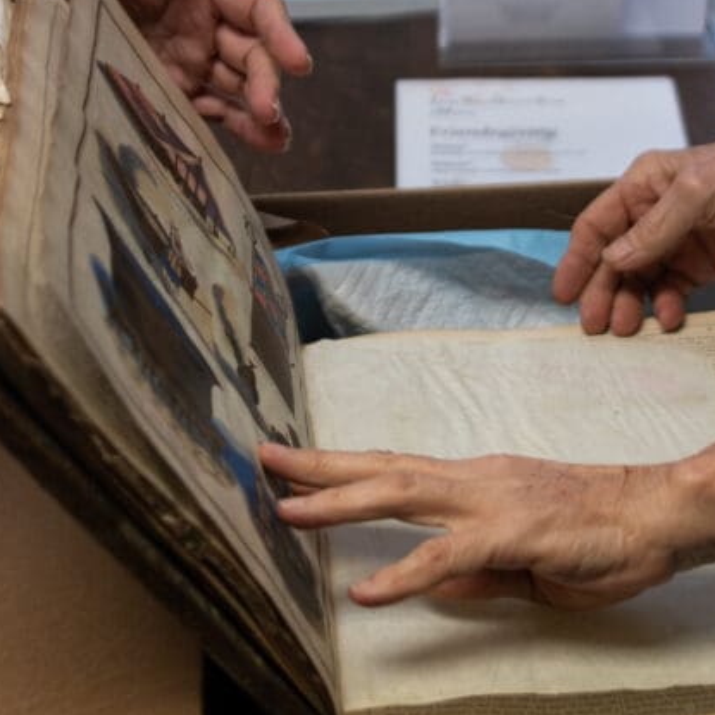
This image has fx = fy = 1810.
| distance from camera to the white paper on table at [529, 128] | 1.289 m |
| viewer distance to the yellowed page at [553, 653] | 0.822 m |
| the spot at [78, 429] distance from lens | 0.657 m |
